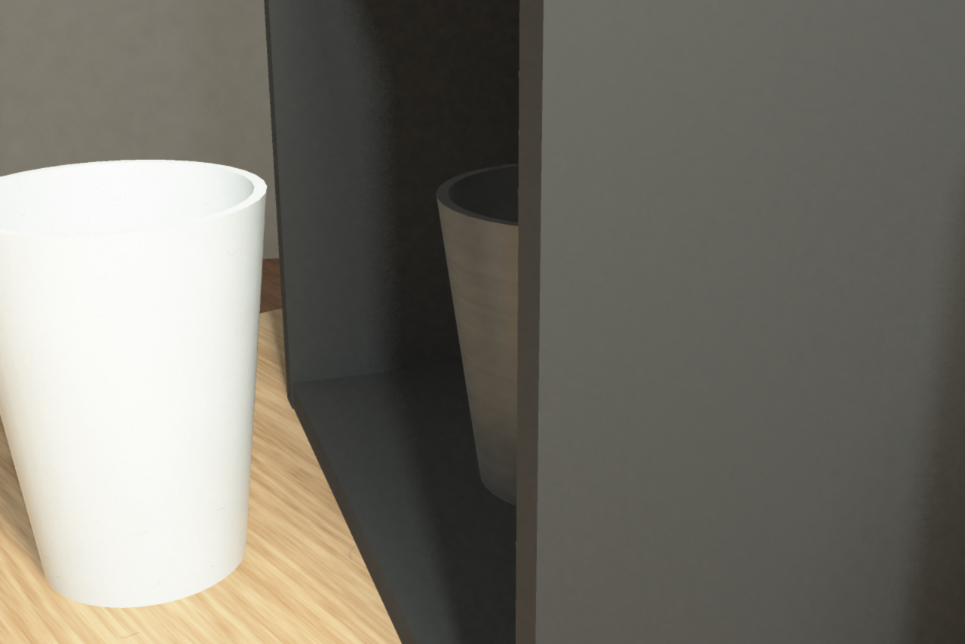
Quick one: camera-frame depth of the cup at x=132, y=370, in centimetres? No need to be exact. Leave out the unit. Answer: 29
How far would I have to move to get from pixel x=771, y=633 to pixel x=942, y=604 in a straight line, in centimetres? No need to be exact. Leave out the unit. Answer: 3
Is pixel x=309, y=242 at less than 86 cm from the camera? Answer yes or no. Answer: Yes.
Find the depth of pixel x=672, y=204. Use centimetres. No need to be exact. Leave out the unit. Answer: 19
